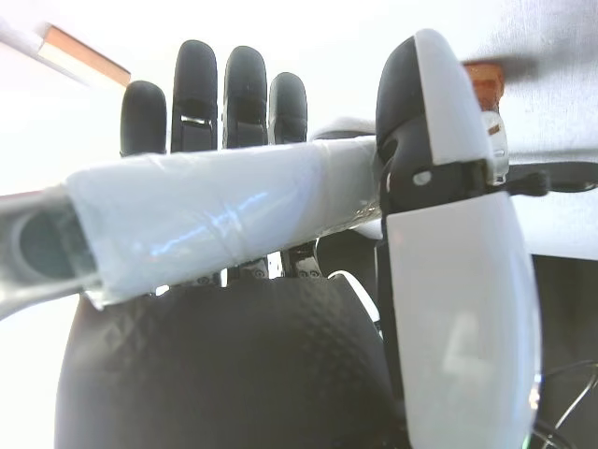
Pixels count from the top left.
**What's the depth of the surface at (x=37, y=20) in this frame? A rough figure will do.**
20 centimeters

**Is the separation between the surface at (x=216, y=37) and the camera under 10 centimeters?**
No

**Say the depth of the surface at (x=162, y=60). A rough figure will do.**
22 centimeters

